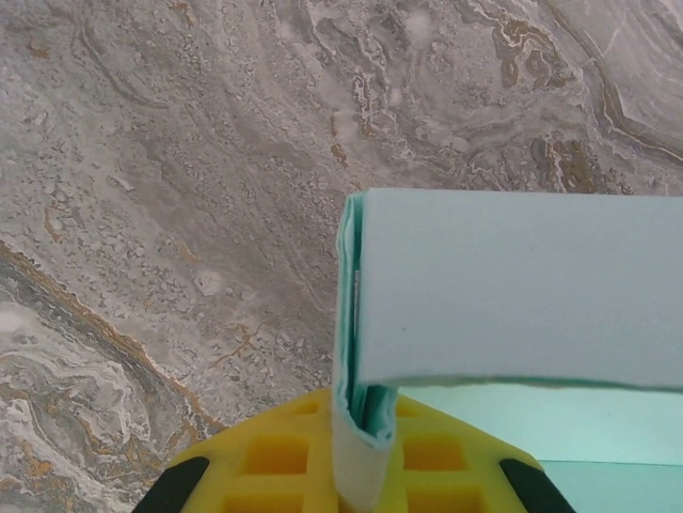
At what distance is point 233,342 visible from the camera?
0.549ft

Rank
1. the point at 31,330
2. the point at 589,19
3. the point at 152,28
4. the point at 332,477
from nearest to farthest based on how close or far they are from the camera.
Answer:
1. the point at 332,477
2. the point at 31,330
3. the point at 152,28
4. the point at 589,19

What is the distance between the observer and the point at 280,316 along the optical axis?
0.174 metres

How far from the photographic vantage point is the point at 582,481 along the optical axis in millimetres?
129

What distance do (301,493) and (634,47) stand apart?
32.3 centimetres

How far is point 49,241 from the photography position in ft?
0.523

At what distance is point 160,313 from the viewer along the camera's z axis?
16.3 cm

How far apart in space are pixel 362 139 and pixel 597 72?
0.160m

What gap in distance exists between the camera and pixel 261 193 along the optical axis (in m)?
0.183

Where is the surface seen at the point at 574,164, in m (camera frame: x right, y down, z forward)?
(0.126, -0.051, 0.229)

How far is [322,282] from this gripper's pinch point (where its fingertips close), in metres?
0.092

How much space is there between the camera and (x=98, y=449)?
14.9 centimetres

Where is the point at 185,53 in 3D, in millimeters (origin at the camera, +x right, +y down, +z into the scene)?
(-73, -92, 189)

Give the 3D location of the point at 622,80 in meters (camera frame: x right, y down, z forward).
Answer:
(0.168, -0.108, 0.253)

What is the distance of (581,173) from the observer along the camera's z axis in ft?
0.751

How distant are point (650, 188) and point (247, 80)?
23.0cm

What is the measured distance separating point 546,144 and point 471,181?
5.5 cm

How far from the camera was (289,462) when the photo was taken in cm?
7.0

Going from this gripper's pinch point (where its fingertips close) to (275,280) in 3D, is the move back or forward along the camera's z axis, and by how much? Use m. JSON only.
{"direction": "forward", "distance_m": 0.084}

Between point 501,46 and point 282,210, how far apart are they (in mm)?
160

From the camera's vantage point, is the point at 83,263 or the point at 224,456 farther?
the point at 83,263

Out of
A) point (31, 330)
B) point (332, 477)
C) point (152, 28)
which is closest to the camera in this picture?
point (332, 477)

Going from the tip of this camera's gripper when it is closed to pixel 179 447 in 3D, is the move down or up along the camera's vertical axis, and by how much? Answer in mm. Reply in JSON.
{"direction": "down", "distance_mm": 36}

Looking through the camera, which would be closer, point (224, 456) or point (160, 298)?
point (224, 456)

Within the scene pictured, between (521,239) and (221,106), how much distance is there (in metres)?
0.162

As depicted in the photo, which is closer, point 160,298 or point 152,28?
point 160,298

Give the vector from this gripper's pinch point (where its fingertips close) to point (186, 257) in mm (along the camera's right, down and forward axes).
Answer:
(-67, -35, 77)
